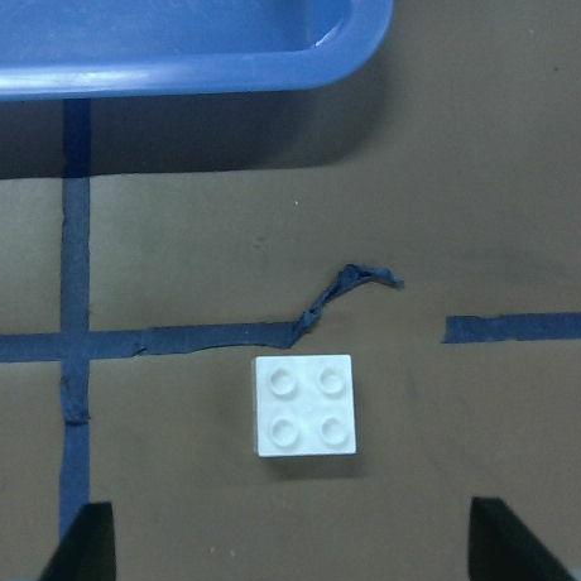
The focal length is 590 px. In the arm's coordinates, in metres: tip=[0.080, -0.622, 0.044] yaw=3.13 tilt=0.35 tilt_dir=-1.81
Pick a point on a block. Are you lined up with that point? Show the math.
Block: at (302, 392)
Going straight down, the gripper lands at: (269, 498)
Offset right in the picture ≈ 0.009 m
Offset up in the picture ≈ 0.035 m
Picture right, in the arm's axes = (cos(yaw), sin(yaw)) = (cos(3.13), sin(3.13)) = (-1.000, 0.012)
Picture up, in the arm's axes = (-sin(yaw), cos(yaw)) = (-0.012, -1.000)
Move = offset right × picture right + offset up × picture up = 0.009 × (-1.000, 0.012) + 0.035 × (-0.012, -1.000) = (-0.009, -0.035) m
New position = tip + move = (0.080, -0.622) + (-0.009, -0.035) = (0.071, -0.657) m
Distance to move = √((-0.009)² + (-0.035)²) = 0.036 m
Lined up (within 0.02 m)? 0.036 ≥ 0.02, so no
